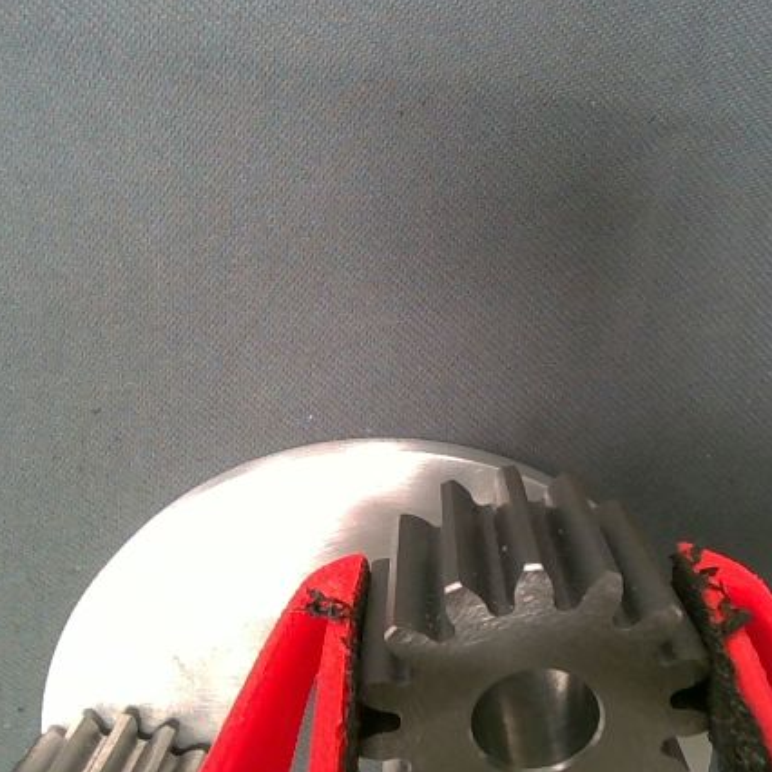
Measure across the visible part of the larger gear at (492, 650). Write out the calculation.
Physical size ≈ 3.9 cm
Edge pixels: (363, 650), (702, 650)
Size in the image = 702 − 363 = 339 px
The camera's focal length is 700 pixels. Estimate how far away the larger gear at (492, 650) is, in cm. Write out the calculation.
Distance from the camera = focal length × physical size ÷ size in the image = 700 × 3.9 ÷ 339 = 8.1 cm
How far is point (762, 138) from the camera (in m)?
0.126
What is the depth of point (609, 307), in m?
0.133
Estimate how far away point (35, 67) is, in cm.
11.7
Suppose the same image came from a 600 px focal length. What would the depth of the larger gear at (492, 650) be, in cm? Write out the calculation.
Distance from the camera = focal length × physical size ÷ size in the image = 600 × 3.9 ÷ 339 = 6.9 cm
